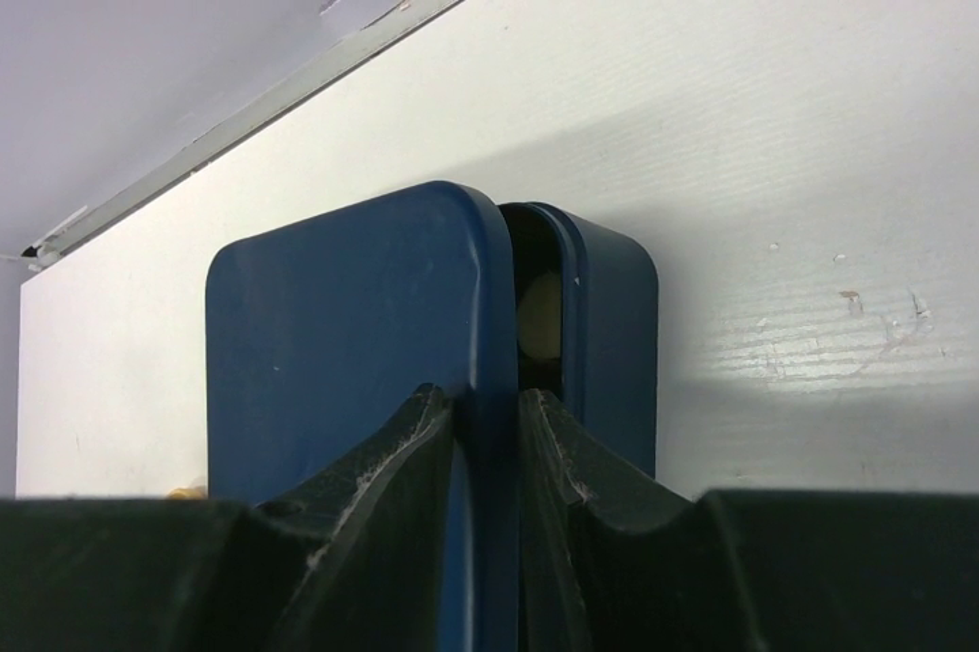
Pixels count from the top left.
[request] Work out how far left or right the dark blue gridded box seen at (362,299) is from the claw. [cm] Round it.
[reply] 4 centimetres left, approximately.
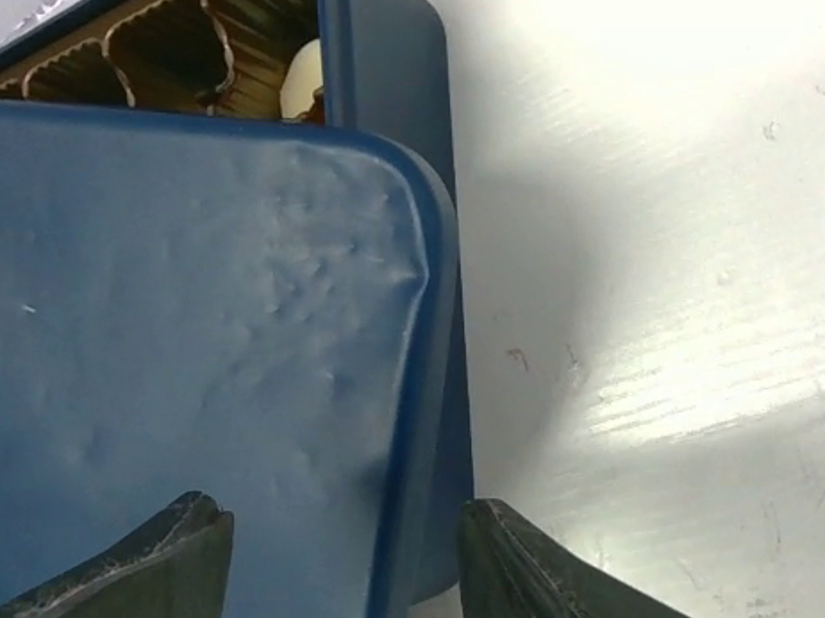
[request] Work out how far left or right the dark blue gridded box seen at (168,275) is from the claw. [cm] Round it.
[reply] 4 centimetres left, approximately.
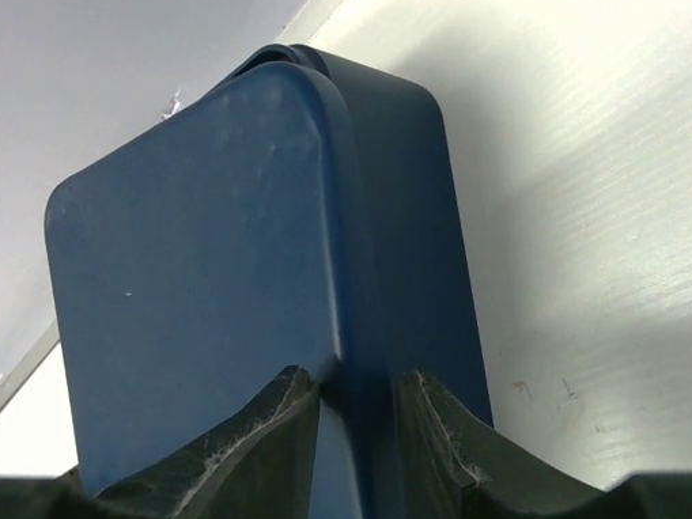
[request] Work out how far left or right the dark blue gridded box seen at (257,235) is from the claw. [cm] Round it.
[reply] 3 centimetres left, approximately.
